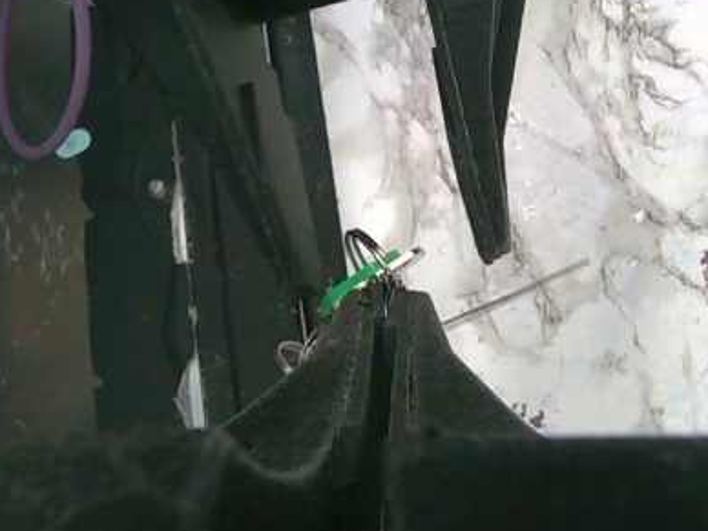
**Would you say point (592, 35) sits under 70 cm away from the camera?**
yes

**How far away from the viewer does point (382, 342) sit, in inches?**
4.4 in

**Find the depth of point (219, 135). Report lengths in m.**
0.150 m

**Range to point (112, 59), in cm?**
47.1 cm

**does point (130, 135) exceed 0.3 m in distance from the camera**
yes

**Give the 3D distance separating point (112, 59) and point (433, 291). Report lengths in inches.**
10.1 in

